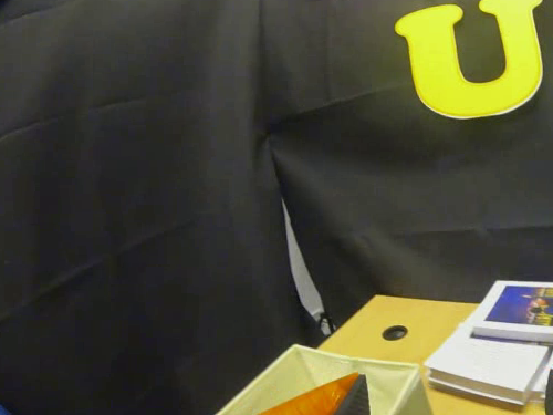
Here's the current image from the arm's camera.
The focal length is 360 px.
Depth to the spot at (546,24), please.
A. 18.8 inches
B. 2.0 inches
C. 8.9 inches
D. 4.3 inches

A. 18.8 inches

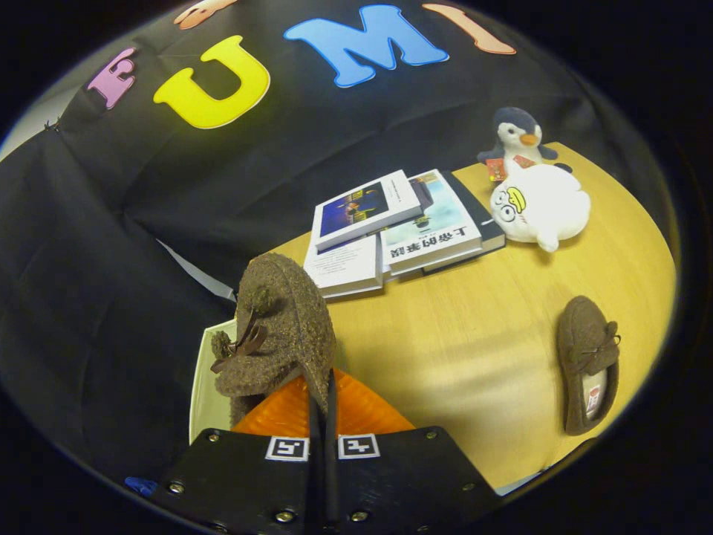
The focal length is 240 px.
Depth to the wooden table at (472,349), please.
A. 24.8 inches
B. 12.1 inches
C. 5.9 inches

B. 12.1 inches

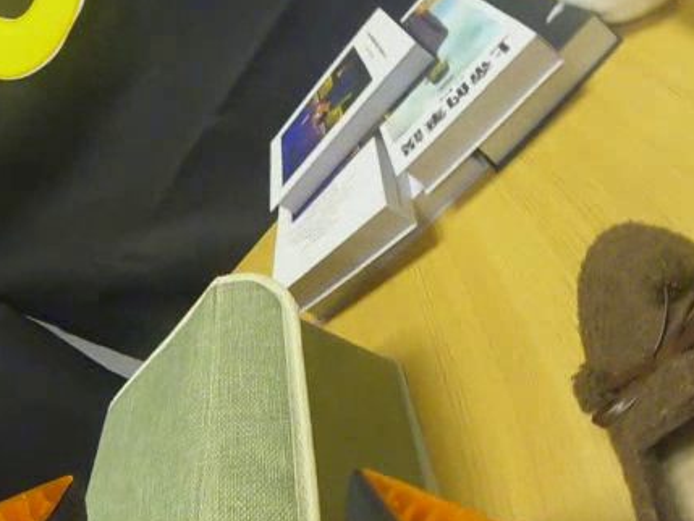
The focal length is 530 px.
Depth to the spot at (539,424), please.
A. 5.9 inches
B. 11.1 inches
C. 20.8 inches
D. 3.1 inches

B. 11.1 inches

